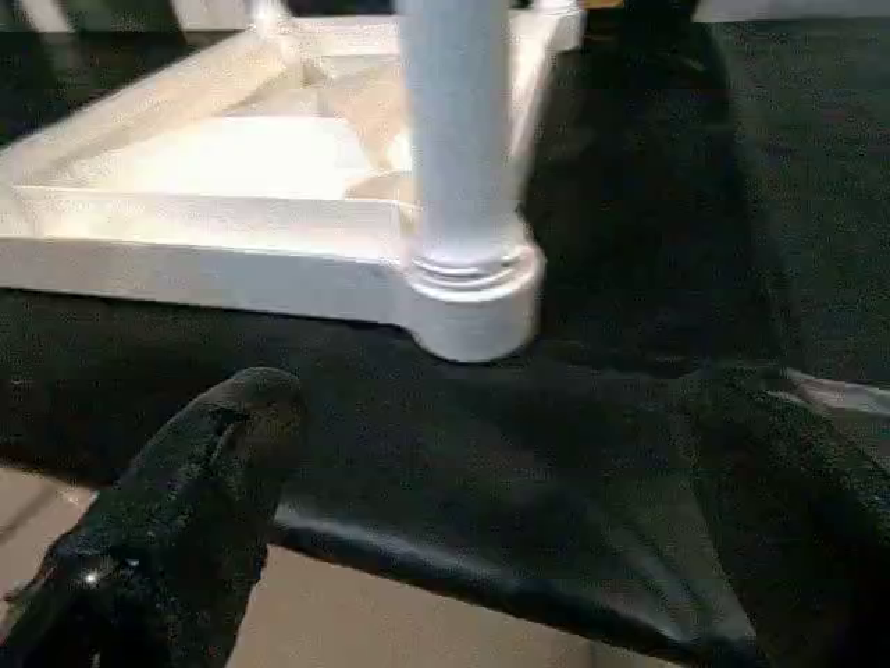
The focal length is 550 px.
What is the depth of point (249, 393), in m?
0.082
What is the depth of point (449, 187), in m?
0.205
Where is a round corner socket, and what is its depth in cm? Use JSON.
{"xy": [470, 319], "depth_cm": 22.6}
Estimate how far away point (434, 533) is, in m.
0.181
